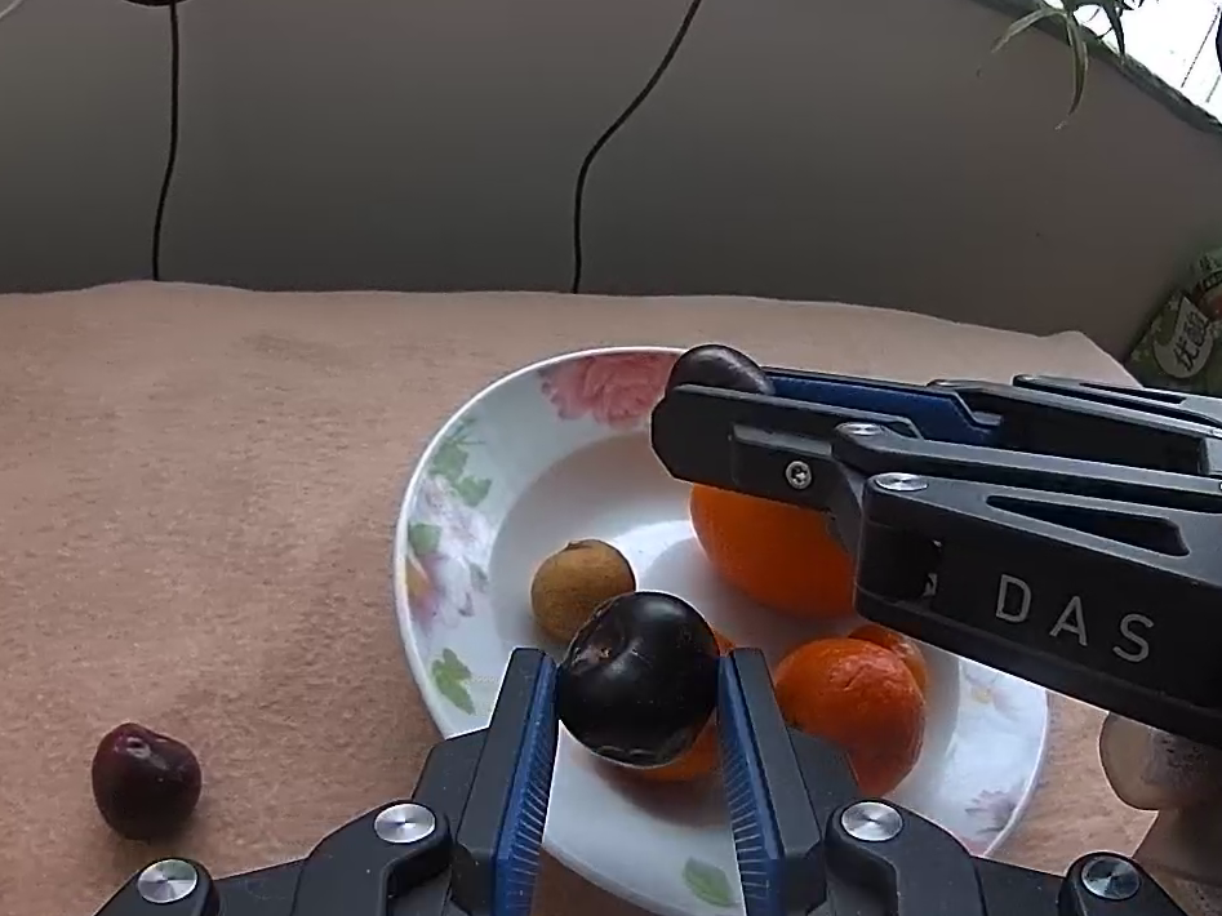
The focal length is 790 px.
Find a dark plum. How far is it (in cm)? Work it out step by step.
Location: (639, 677)
Edge pixels: (587, 748), (697, 611)
Apparent span = √((697 - 587)² + (748 - 611)²) = 176 px
Physical span ≈ 2.7 cm
Distance from the camera = focal length · physical span / apparent span = 790 · 2.7 / 176 = 12.1 cm
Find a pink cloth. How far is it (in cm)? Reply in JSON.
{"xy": [72, 489], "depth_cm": 18.3}
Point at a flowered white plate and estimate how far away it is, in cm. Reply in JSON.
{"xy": [471, 436], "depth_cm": 20.3}
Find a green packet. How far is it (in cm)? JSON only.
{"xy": [1214, 321], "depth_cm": 66.5}
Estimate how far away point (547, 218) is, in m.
0.44
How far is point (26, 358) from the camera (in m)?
0.21
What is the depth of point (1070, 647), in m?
0.08
